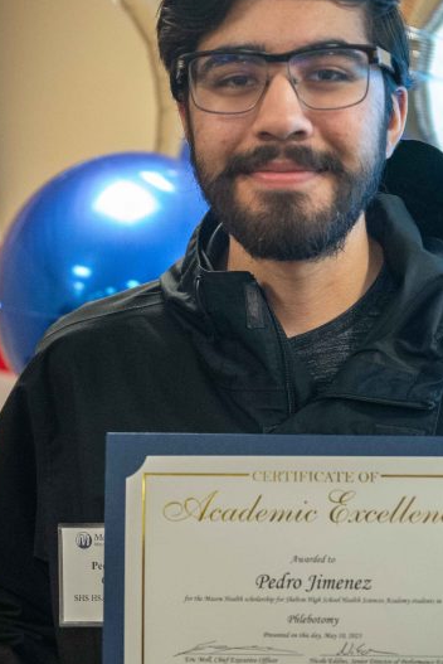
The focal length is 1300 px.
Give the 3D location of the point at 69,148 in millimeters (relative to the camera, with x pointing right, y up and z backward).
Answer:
(-334, 403, -2908)

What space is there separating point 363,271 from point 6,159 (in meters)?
2.02

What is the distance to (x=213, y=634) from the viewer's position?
38.0 inches

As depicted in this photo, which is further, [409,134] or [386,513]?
[409,134]

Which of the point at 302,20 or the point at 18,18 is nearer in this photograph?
the point at 302,20

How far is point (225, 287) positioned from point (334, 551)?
23cm

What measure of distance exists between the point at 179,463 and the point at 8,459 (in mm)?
209

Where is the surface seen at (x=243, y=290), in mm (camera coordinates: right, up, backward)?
(18, 33, -1051)

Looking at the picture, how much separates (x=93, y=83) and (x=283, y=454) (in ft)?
6.70

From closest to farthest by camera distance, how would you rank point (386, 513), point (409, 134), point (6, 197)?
point (386, 513), point (409, 134), point (6, 197)

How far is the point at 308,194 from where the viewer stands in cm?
104

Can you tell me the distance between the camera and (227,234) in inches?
45.7

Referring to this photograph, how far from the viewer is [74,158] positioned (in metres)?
2.89

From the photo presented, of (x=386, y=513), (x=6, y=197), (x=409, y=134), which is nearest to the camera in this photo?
(x=386, y=513)

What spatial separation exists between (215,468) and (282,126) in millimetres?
274

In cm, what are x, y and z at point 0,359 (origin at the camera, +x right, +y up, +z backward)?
(-48, -6, -283)

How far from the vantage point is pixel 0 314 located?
6.41 ft

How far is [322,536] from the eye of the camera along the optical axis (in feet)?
3.17

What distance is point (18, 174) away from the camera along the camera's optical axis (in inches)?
118

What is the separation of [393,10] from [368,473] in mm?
416

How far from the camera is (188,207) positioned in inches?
74.1

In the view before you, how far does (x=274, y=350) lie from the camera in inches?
40.7

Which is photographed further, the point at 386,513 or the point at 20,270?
the point at 20,270
